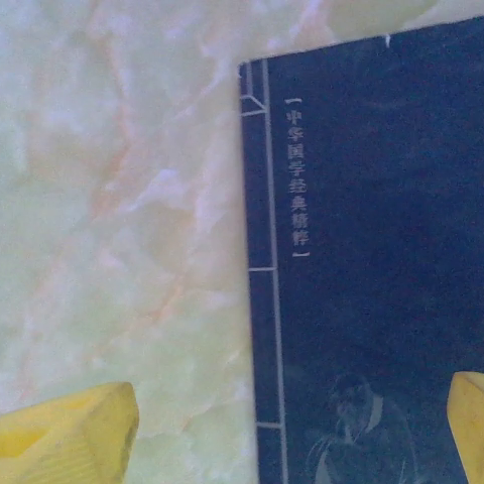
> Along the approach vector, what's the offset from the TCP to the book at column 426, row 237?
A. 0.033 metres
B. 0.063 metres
A
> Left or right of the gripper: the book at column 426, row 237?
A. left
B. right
B
